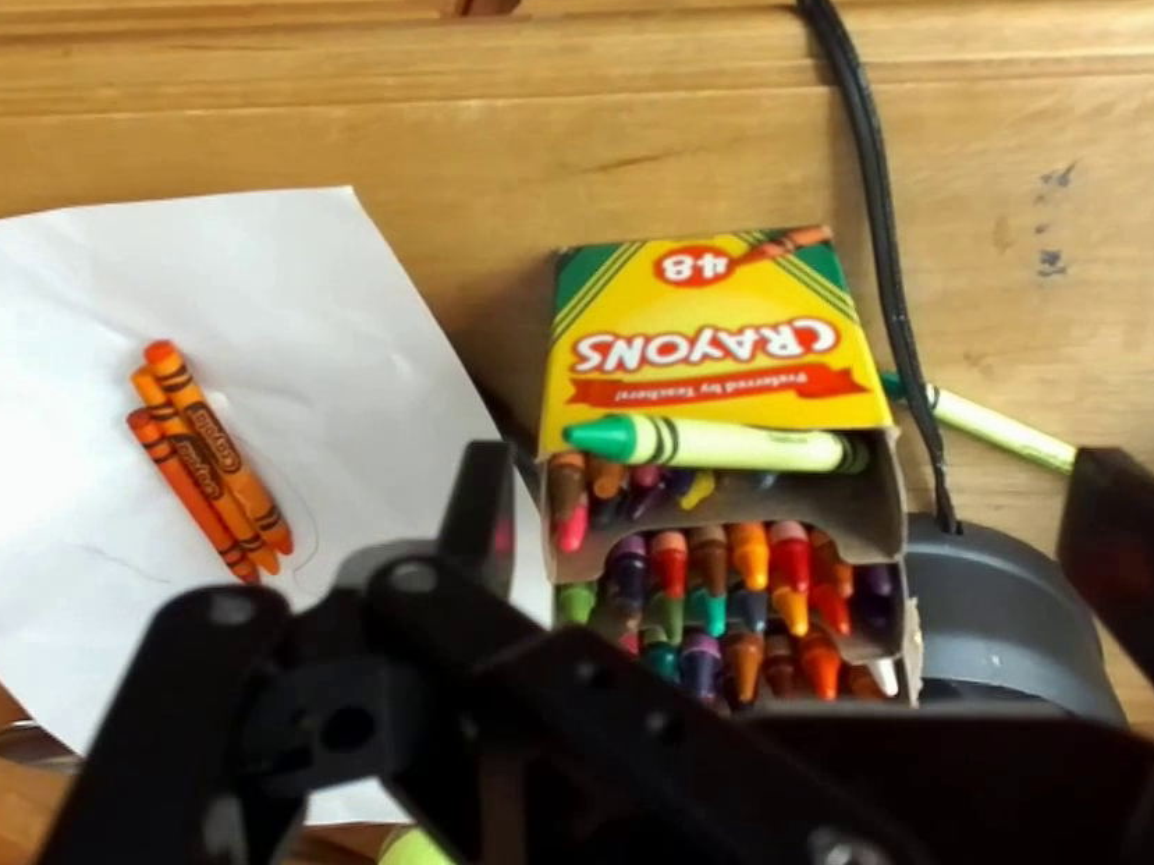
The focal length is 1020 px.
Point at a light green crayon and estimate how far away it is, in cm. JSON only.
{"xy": [716, 443], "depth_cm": 20.7}
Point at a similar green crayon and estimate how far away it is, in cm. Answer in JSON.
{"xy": [996, 429], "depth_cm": 30.5}
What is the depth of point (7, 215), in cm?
27.9
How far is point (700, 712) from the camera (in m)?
0.086
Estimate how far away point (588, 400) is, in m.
0.224
